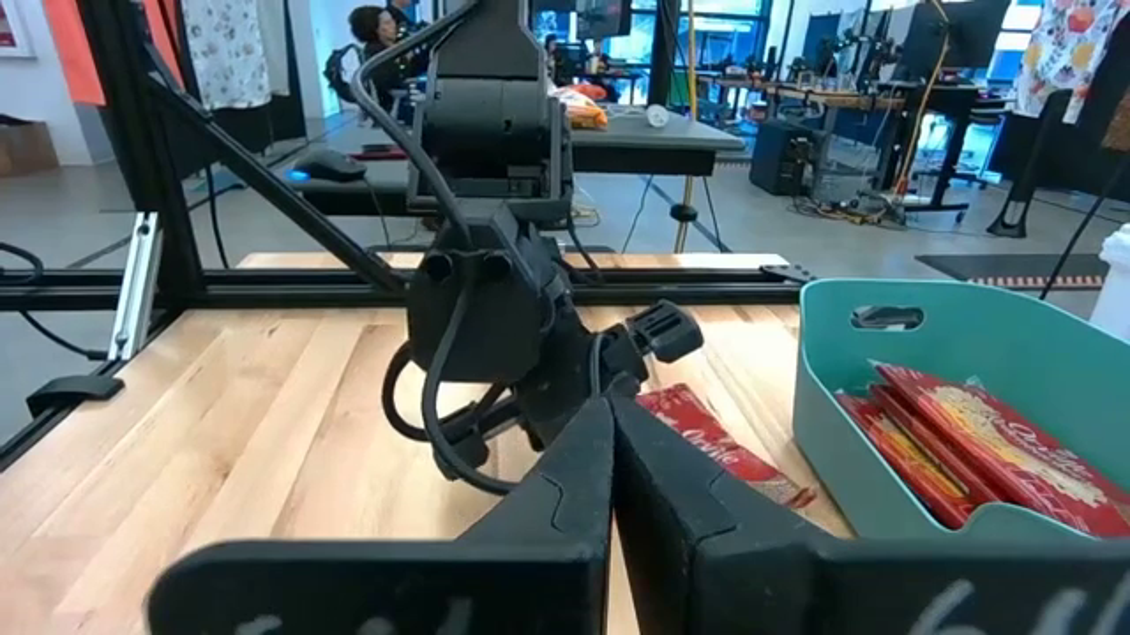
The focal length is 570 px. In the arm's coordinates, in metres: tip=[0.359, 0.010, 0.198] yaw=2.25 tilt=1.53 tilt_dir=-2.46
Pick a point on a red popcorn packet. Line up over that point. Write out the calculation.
Red popcorn packet: pixel (1046, 478)
Where the gripper would land: below the picture
Error right in the picture ≈ 0.273 m
Error up in the picture ≈ 0.170 m
Picture right, in the arm's axes = (cos(yaw), sin(yaw)) = (cos(2.25), sin(2.25)) = (-0.628, 0.778)
Picture up, in the arm's axes = (-sin(yaw), cos(yaw)) = (-0.778, -0.628)
Move = error right × picture right + error up × picture up = 0.273 × (-0.628, 0.778) + 0.170 × (-0.778, -0.628) = (-0.304, 0.106) m
Goal = tip + move = (0.359, 0.010) + (-0.304, 0.106) = (0.055, 0.116) m
Distance to move = √((-0.304)² + 0.106²) = 0.322 m
Lined up to begin with (within 0.02 m)? 0.322 ≥ 0.02, so no
